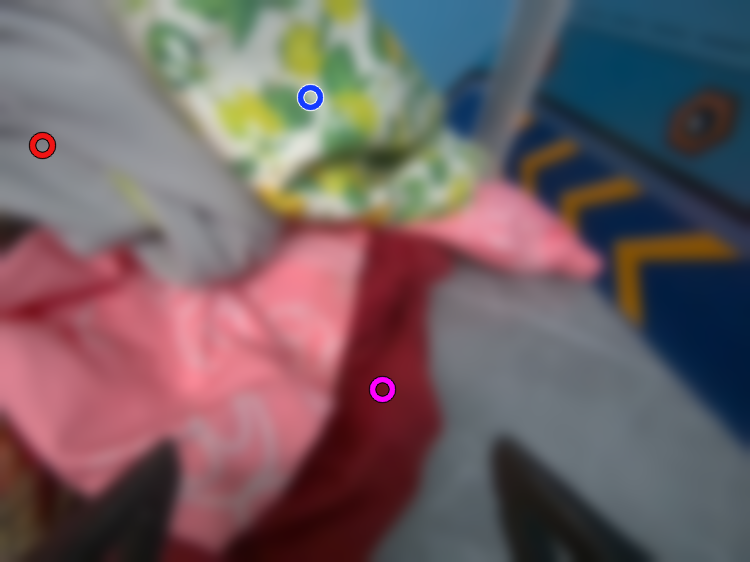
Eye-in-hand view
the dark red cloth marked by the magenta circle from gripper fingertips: 0.066 metres.
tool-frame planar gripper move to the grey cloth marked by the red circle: Left 0.115 metres / up 0.074 metres.
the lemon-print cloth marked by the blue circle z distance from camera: 0.135 metres.
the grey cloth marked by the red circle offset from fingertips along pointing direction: 0.073 metres.
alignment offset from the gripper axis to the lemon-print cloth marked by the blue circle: Left 0.009 metres / up 0.090 metres.
